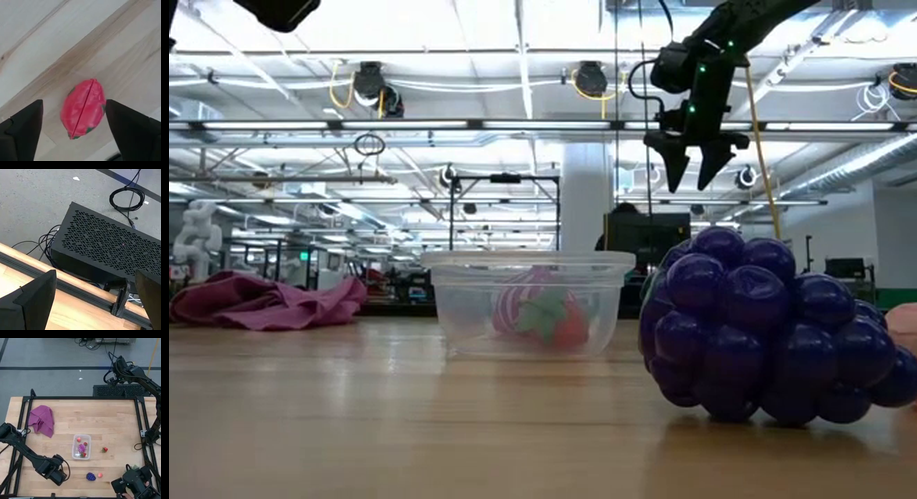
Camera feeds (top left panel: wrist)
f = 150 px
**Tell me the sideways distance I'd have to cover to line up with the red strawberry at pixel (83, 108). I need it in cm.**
Probably 1.2 centimeters right.

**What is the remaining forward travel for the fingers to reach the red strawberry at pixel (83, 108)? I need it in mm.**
It's 36 millimeters.

